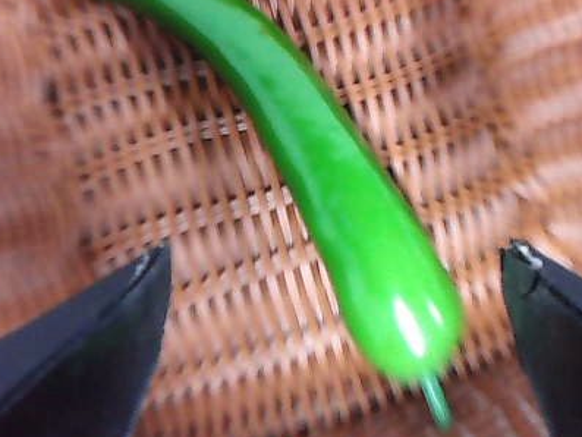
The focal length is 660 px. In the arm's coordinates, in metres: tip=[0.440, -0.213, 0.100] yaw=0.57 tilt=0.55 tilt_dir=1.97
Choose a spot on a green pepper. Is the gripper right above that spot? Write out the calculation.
Green pepper: at (298, 137)
Where the gripper would land: (322, 261)
Error right in the image ≈ -0.006 m
Error up in the image ≈ 0.033 m
Image right, in the arm's axes = (cos(yaw), sin(yaw)) = (cos(0.57), sin(0.57)) = (0.842, 0.540)
Image up, in the arm's axes = (-sin(yaw), cos(yaw)) = (-0.540, 0.842)
Move = error right · image right + error up · image up = -0.006 · (0.842, 0.540) + 0.033 · (-0.540, 0.842) = (-0.023, 0.025) m
Target = tip + move = (0.440, -0.213) + (-0.023, 0.025) = (0.417, -0.188) m
Distance to move = √((-0.023)² + 0.025²) = 0.034 m
Lined up (within 0.02 m)? 0.034 ≥ 0.02, so no
